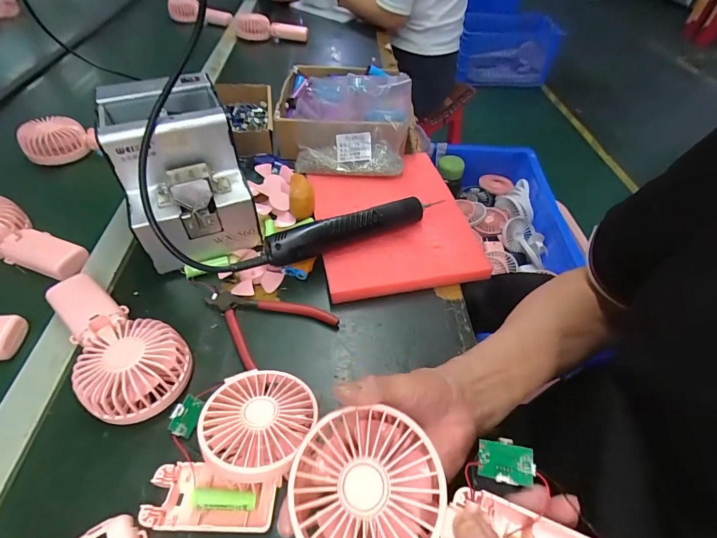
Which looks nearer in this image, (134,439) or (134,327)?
(134,439)

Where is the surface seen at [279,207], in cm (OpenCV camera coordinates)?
(-10.4, -8.2, 48.8)

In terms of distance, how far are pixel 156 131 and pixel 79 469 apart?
311 mm

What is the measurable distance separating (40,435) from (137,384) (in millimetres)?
101

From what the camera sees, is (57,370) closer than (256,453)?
No

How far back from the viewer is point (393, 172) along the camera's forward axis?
21.01 inches

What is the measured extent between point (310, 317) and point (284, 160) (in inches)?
11.31

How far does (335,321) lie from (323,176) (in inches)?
9.11

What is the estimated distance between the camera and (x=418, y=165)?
0.55 meters

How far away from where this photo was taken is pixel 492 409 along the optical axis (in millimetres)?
294

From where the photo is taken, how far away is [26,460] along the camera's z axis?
0.993 feet

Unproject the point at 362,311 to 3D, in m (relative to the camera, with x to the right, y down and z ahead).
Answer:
(0.004, 0.048, 0.411)

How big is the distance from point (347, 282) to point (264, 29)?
81.8 cm

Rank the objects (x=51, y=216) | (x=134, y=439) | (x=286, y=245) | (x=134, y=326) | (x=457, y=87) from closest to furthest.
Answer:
(x=134, y=439) → (x=134, y=326) → (x=286, y=245) → (x=51, y=216) → (x=457, y=87)

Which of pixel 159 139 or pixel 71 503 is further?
pixel 159 139

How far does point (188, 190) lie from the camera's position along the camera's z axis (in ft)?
1.28

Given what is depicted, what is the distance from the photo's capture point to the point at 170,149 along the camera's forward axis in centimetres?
38.8

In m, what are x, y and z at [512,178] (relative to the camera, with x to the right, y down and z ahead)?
(0.376, -0.222, 0.905)

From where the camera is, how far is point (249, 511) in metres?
0.28

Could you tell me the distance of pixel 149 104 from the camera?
16.46 inches

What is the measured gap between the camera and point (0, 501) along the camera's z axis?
0.928ft

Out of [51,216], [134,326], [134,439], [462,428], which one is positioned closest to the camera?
[462,428]

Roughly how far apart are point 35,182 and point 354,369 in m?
0.58
